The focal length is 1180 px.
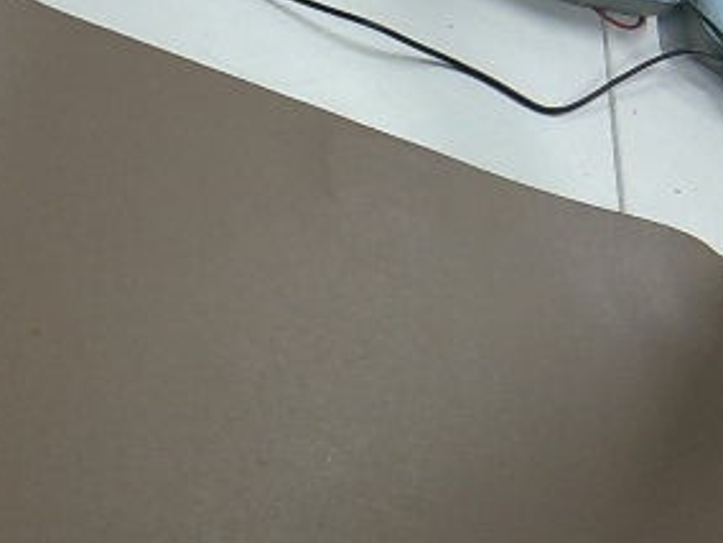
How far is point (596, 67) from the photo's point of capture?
673 mm

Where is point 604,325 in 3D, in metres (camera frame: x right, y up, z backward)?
(0.080, -0.018, -0.411)

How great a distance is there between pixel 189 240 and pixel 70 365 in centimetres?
5.9

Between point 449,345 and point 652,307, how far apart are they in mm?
89

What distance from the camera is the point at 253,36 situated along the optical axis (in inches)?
22.09

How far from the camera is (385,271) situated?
377 mm

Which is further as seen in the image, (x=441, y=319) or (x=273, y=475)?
(x=441, y=319)

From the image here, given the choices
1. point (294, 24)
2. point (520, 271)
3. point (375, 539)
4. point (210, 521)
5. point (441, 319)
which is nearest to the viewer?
point (210, 521)

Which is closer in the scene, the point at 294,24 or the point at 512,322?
the point at 512,322

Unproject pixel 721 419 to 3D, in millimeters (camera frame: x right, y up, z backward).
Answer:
(118, -49, -413)

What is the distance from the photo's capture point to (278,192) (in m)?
0.373

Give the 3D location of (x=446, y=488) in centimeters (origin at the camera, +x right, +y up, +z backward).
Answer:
(2.4, -6.2, -34.5)

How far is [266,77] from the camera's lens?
552mm

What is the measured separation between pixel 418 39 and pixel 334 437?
32.7 centimetres

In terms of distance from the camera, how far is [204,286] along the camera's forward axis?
0.341m

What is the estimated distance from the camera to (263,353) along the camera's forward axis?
33.9cm

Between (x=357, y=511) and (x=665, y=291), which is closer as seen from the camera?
(x=357, y=511)

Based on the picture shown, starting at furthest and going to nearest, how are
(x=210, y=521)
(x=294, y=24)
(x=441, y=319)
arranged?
1. (x=294, y=24)
2. (x=441, y=319)
3. (x=210, y=521)

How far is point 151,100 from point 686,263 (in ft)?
0.660

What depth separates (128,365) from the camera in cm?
31.5

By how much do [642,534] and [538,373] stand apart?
5.7 centimetres

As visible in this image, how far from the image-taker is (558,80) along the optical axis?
2.136 ft
